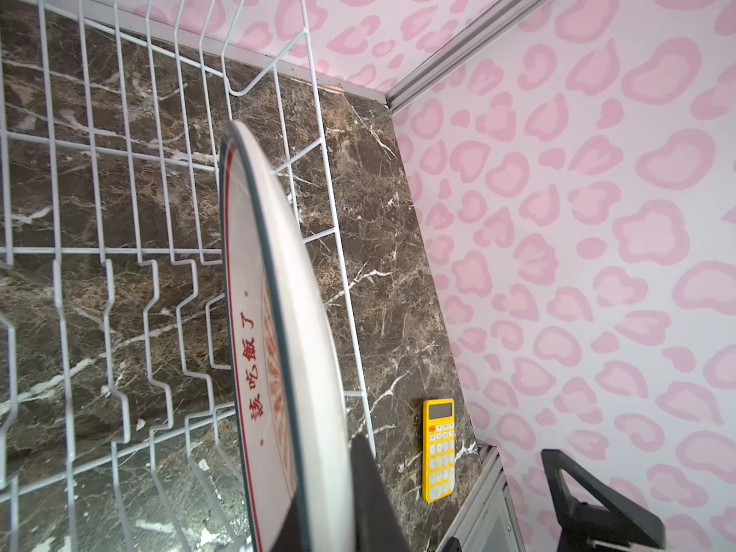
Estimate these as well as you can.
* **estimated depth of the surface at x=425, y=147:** 66.8 centimeters.
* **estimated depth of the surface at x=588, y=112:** 50.6 centimeters.
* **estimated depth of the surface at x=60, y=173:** 23.1 centimeters.
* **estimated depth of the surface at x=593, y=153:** 51.3 centimeters.
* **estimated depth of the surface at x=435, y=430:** 51.7 centimeters.
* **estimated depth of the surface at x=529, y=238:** 58.9 centimeters.
